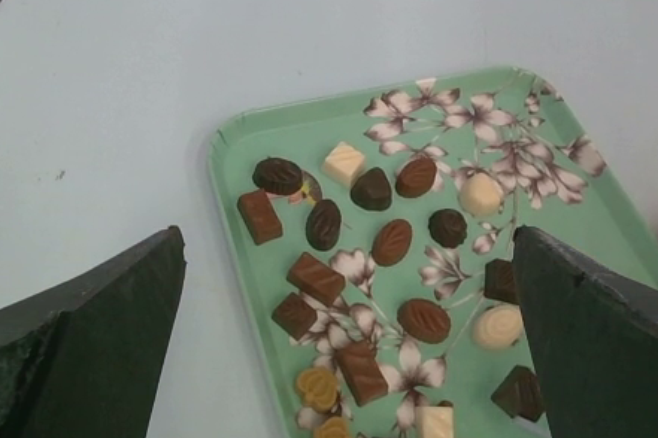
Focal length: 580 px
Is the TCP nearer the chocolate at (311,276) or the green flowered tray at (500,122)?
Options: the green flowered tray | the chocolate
the chocolate
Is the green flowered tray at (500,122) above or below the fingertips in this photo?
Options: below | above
above
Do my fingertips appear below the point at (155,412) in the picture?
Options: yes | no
no
